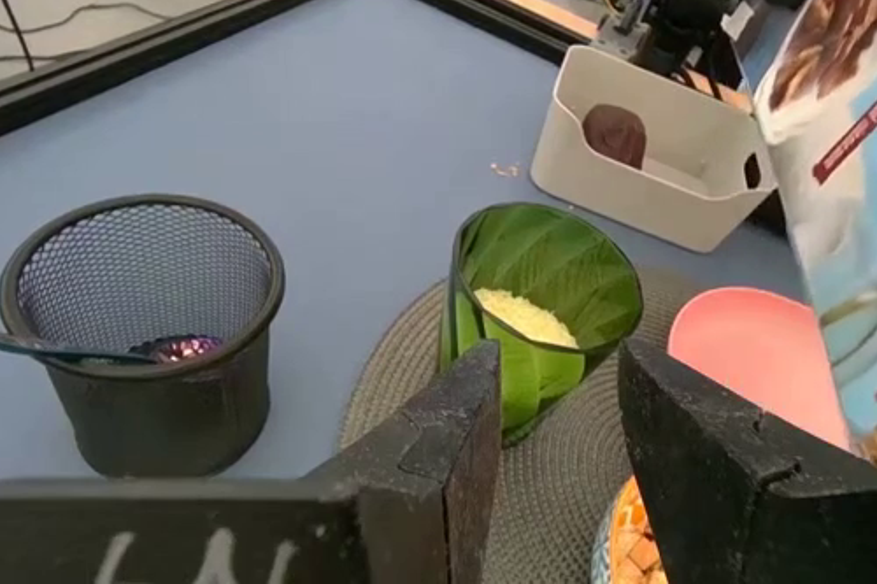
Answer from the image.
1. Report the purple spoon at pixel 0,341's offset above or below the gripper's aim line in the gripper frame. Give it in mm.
Down: 21 mm.
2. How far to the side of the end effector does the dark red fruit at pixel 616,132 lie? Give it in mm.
Right: 79 mm.
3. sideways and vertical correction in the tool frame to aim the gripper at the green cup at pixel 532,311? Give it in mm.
Right: 2 mm; down: 71 mm.
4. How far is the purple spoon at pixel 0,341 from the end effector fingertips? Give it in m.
0.172 m.
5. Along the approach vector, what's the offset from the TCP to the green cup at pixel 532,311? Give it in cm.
19.2 cm.
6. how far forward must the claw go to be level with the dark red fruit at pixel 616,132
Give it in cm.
39.8 cm.
